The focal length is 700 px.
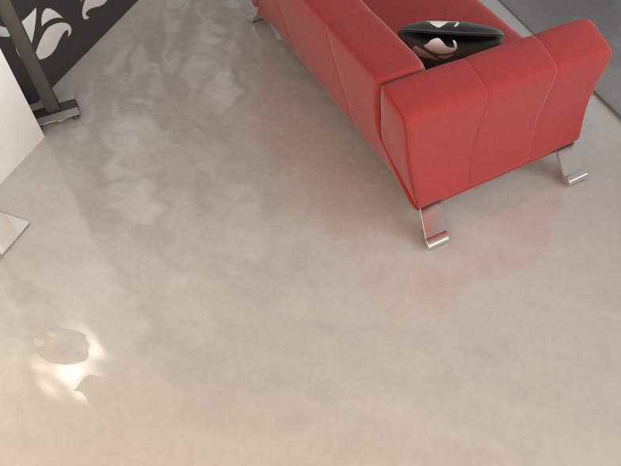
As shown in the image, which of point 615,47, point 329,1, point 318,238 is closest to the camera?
point 329,1

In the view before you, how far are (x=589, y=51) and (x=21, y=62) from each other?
2634 mm

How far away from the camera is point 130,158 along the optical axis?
11.1 feet

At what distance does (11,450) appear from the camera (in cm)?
246

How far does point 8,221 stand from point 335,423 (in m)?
1.76

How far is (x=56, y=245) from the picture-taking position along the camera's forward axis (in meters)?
3.06

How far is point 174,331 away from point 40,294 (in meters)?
0.62

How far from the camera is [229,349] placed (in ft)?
8.72

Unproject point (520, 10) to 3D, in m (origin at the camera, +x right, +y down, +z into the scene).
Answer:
(1.15, -1.22, 3.88)

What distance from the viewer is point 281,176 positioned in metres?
3.22

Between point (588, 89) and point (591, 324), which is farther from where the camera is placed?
point (588, 89)

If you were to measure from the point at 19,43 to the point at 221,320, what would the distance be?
163cm

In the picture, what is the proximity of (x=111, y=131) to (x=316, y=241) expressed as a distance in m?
1.27

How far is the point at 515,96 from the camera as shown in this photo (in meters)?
2.56

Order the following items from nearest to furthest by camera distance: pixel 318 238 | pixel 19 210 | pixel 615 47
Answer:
pixel 318 238 → pixel 19 210 → pixel 615 47

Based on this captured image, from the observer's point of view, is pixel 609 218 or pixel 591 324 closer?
pixel 591 324

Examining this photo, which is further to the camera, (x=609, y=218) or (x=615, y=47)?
(x=615, y=47)

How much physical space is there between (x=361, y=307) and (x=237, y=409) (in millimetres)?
621

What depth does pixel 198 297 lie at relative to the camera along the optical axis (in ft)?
9.26

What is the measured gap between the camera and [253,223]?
3.05m

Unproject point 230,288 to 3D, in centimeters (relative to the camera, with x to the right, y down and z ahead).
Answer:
(-32, 22, 284)

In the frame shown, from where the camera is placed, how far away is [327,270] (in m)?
2.86

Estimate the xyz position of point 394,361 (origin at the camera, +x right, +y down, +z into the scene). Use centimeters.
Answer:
(31, 47, 257)
